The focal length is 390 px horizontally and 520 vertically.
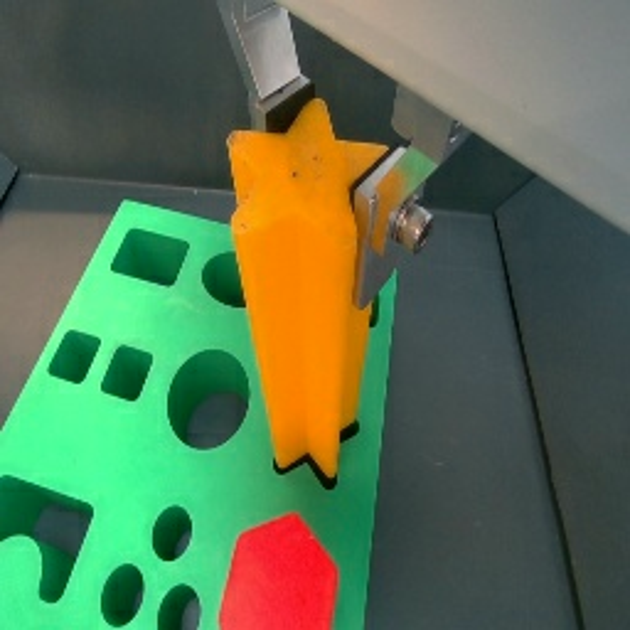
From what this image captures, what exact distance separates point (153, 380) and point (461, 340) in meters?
0.245

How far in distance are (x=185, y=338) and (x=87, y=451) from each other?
78 millimetres

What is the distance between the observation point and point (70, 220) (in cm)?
37.2

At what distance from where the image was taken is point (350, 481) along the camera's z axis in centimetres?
22.7

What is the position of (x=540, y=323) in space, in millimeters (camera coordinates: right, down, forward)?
(193, 5, 316)

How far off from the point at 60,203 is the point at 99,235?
58 mm

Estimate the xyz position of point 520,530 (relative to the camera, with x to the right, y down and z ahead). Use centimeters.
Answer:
(14.7, 11.2, 26.4)

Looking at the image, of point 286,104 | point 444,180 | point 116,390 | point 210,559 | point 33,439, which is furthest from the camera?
point 444,180

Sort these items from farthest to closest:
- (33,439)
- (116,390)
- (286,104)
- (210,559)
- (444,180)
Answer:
(444,180) > (116,390) > (33,439) > (210,559) > (286,104)

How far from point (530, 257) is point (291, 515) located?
289 mm

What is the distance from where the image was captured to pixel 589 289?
11.60 inches

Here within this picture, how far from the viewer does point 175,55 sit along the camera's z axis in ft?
1.096

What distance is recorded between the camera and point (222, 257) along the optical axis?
298 mm

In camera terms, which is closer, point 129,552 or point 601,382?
point 129,552

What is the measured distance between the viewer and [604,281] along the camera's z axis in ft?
0.946

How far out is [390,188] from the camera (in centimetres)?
11.2

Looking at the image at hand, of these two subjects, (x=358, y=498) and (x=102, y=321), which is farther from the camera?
(x=102, y=321)

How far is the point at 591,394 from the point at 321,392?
0.225m

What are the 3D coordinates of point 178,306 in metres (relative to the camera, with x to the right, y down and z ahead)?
(-0.093, -0.005, 0.274)

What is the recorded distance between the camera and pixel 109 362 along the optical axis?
25.4 centimetres

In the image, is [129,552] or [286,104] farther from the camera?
[129,552]

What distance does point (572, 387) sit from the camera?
0.929 ft

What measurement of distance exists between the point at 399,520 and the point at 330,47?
28.8 centimetres
